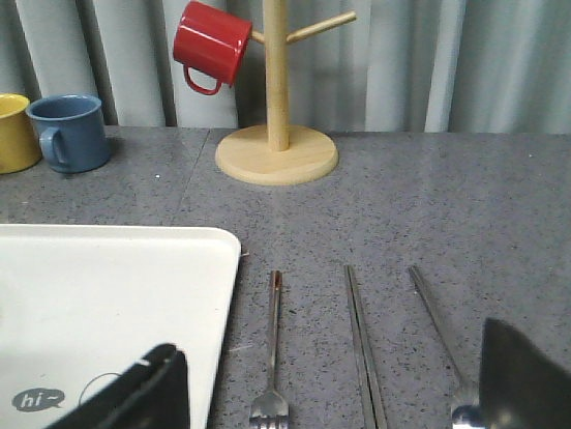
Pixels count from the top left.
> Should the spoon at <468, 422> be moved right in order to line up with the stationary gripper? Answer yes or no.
no
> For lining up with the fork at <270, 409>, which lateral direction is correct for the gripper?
left
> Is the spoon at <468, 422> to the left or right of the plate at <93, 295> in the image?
right
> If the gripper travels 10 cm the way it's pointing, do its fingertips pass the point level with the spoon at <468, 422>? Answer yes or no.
no
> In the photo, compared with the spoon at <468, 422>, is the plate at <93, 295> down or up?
up
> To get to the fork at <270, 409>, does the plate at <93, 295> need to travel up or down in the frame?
down
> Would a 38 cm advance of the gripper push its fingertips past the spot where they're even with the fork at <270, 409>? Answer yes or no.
yes
